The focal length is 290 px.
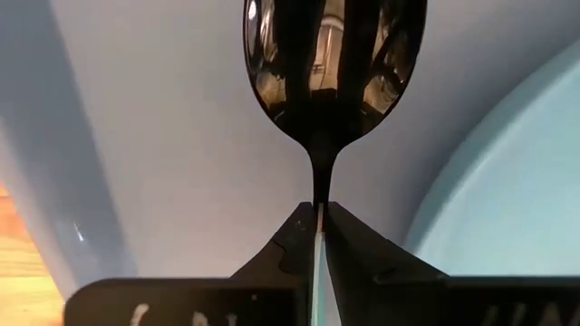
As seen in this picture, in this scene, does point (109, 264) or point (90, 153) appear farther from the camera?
point (109, 264)

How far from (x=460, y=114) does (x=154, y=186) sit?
13.0 centimetres

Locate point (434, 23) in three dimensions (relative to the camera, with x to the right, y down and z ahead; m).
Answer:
(0.050, -0.050, 0.102)

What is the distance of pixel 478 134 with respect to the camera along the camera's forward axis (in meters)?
0.12

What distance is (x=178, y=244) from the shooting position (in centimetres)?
13.8

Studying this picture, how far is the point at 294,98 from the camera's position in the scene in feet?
0.27

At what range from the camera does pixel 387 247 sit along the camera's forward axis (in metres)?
0.07

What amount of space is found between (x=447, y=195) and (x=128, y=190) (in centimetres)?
13.8

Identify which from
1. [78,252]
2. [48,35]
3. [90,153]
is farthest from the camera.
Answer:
[78,252]

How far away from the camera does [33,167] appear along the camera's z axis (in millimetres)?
113

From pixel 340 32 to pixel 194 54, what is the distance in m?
0.05

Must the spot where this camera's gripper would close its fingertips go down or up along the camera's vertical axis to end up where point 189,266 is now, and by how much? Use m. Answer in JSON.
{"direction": "down", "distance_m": 0.031}

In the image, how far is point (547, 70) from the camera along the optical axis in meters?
0.11

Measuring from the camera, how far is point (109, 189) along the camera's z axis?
12.1cm

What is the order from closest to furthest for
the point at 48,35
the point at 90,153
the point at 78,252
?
the point at 48,35 < the point at 90,153 < the point at 78,252

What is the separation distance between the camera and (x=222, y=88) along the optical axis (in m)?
0.10

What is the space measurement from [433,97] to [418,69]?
0.01 meters

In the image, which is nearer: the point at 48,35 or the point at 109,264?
the point at 48,35

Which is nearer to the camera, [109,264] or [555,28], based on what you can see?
[555,28]

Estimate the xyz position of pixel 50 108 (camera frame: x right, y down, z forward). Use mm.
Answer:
(-86, -20, 103)

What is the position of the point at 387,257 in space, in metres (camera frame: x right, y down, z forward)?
(0.021, 0.020, 0.064)

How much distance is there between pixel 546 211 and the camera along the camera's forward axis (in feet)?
0.46

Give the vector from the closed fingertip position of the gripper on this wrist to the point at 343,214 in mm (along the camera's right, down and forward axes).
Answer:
(6, -4, -19)

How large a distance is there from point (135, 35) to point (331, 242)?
0.09 metres

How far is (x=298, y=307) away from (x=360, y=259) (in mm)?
29

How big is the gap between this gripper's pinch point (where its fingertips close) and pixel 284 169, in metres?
0.03

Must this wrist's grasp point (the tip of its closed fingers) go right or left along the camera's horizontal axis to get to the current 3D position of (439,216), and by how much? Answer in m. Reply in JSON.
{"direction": "right", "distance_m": 0.058}
